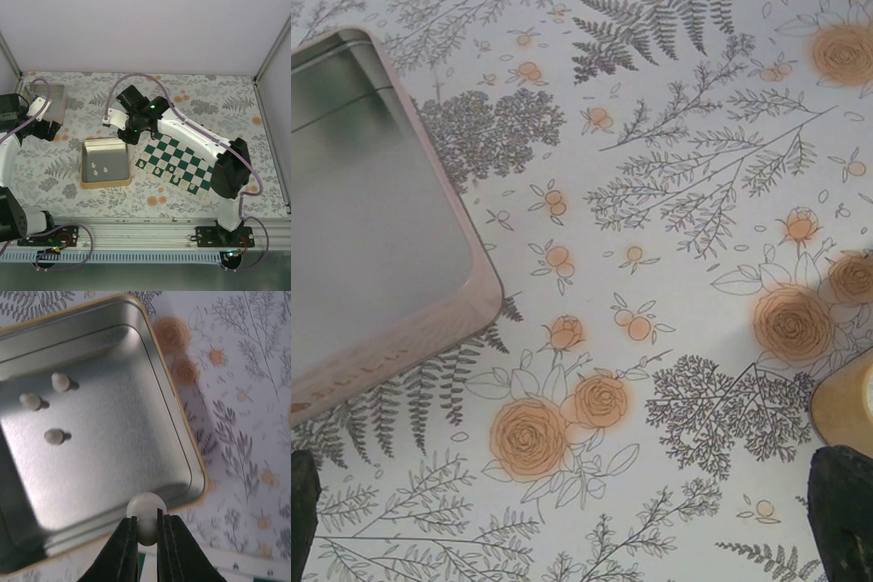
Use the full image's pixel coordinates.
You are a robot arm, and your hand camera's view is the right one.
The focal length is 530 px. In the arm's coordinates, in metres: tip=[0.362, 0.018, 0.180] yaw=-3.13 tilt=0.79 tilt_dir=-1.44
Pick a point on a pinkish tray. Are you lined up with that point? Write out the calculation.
Pinkish tray: pixel (313, 254)
Where the gripper would land if lowered vertically: (605, 479)
Offset right in the image ≈ -0.174 m
Offset up in the image ≈ 0.131 m
Image right, in the arm's axes = (cos(yaw), sin(yaw)) = (cos(-3.13), sin(-3.13)) = (-1.000, -0.012)
Image up, in the arm's axes = (-sin(yaw), cos(yaw)) = (0.012, -1.000)
Move = offset right × image right + offset up × image up = -0.174 × (-1.000, -0.012) + 0.131 × (0.012, -1.000) = (0.176, -0.129) m
New position = tip + move = (0.362, 0.018) + (0.176, -0.129) = (0.538, -0.111) m
Length of the move = √(0.176² + (-0.129)²) = 0.218 m
Lined up (within 0.02 m)? 0.218 ≥ 0.02, so no
